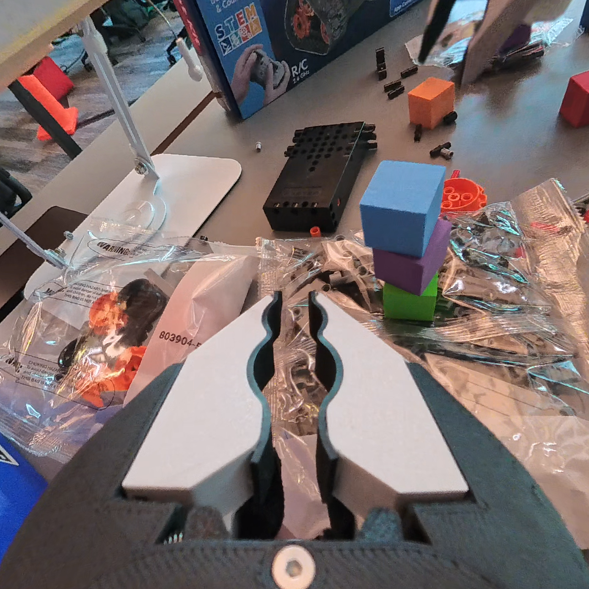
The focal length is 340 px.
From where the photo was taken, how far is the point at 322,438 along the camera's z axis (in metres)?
0.07

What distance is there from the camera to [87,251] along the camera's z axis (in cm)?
30.6

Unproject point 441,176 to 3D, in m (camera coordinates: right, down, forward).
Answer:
(0.055, -0.043, 0.135)

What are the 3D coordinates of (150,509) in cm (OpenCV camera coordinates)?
(-2.6, 3.9, 5.6)

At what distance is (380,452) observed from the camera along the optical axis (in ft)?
0.22

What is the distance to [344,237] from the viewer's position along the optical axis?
22.5 centimetres

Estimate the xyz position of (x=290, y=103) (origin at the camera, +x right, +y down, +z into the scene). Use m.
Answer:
(-0.005, -0.212, 0.419)

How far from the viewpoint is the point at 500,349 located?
16.0cm

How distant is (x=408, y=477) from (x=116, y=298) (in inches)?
10.20

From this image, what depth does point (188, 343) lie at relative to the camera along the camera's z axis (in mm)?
209

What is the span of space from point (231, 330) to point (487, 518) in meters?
0.08

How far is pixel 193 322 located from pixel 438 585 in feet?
0.64

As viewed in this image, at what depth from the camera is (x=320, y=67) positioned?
17.49 inches

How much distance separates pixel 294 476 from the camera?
0.16m

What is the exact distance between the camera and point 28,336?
9.88 inches
